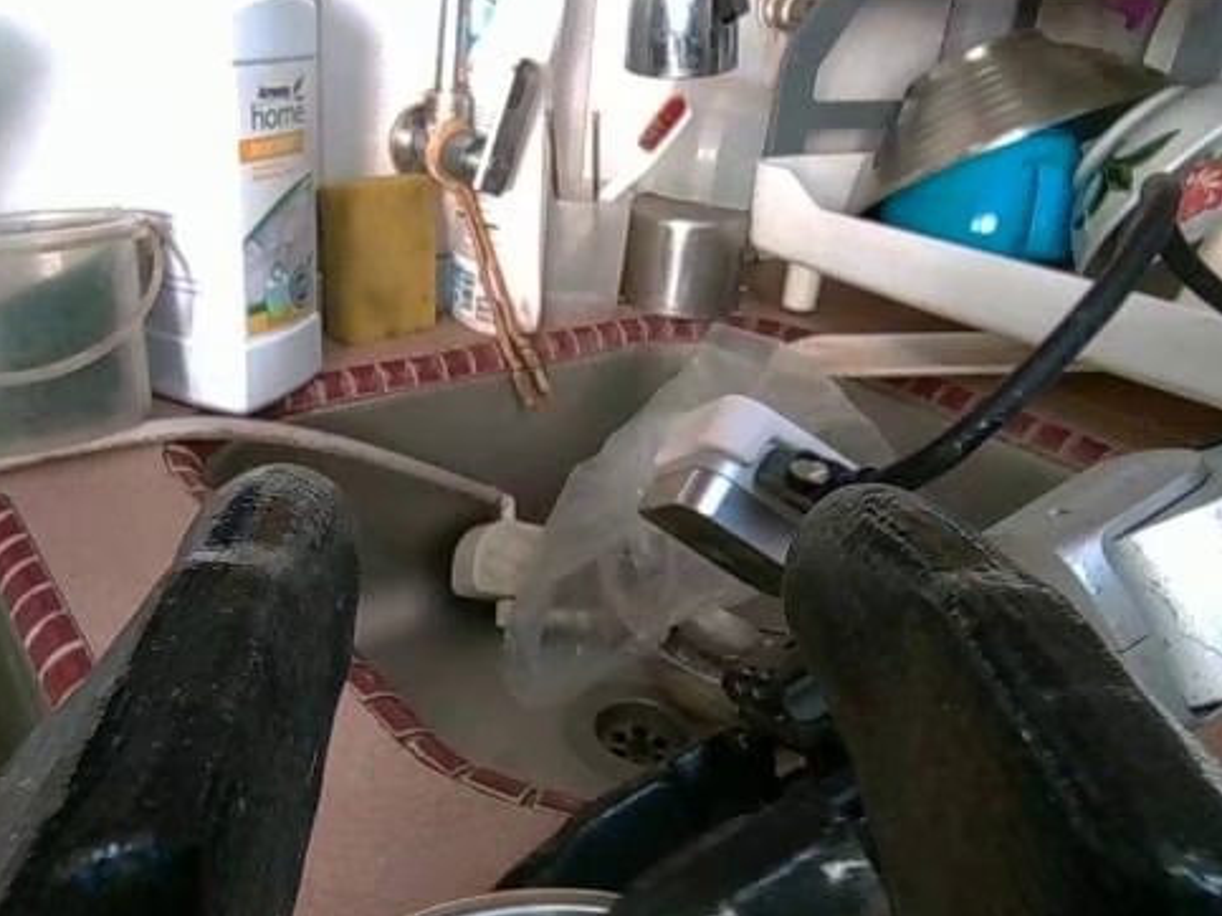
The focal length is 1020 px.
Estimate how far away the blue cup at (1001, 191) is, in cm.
60.5
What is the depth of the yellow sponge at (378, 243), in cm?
58.4
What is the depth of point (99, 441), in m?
0.44
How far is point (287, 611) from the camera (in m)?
0.08
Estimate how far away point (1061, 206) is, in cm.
63.7
